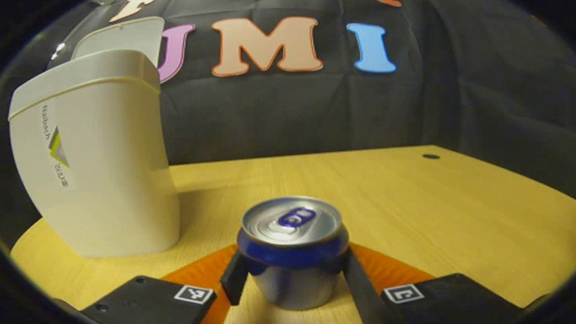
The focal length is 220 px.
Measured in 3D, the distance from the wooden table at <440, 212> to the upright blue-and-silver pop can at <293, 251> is 29 cm.
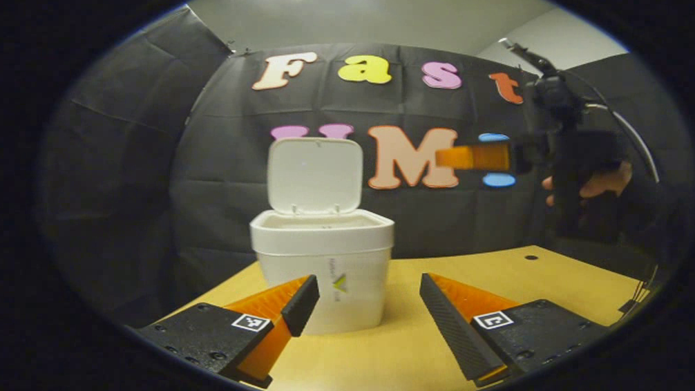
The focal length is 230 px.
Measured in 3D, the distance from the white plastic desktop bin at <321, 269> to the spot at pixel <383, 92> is 81 cm.
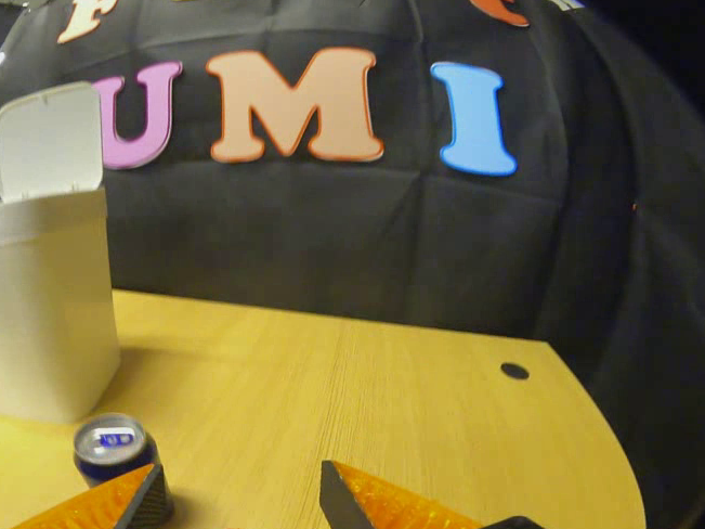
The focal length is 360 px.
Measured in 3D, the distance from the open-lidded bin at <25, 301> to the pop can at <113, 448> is 18 cm.
